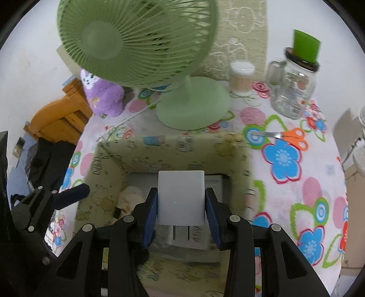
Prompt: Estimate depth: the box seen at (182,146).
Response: 0.147 metres.

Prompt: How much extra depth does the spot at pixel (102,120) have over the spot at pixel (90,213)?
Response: 0.223 metres.

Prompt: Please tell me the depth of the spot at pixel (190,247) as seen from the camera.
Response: 0.126 metres.

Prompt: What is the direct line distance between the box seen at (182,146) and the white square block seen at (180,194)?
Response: 0.057 metres.

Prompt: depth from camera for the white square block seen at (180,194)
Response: 0.108 metres.

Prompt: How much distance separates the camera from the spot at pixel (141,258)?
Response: 0.082 metres.

